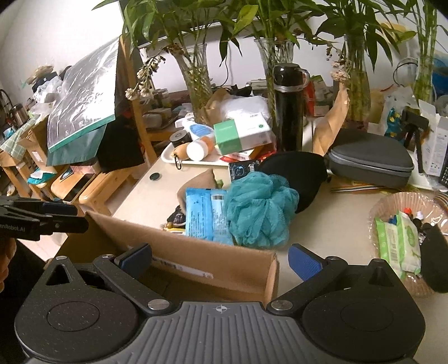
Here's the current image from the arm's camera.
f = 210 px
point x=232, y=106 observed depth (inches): 23.9
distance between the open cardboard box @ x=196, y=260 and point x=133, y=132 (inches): 29.7
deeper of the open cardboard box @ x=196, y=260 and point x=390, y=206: point x=390, y=206
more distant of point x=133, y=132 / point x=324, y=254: point x=133, y=132
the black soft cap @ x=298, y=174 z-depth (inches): 13.7
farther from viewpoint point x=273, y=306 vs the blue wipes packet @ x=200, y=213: blue wipes packet @ x=200, y=213
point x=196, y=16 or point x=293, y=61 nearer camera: point x=196, y=16
